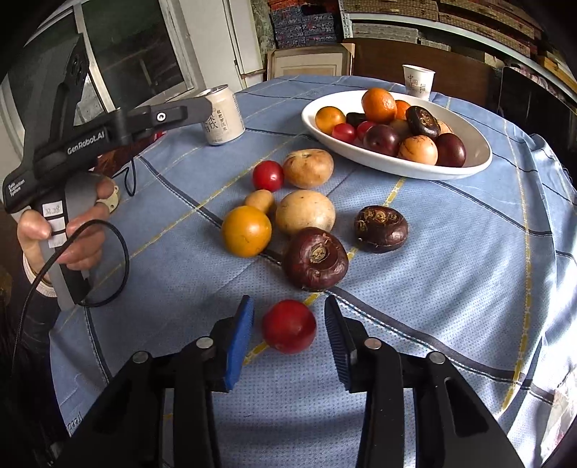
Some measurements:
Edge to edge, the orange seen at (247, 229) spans 36 millimetres.
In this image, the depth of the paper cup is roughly 298 millimetres.
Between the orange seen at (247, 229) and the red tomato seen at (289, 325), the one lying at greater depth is the orange.
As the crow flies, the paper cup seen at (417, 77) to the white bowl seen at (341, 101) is 211 millimetres.
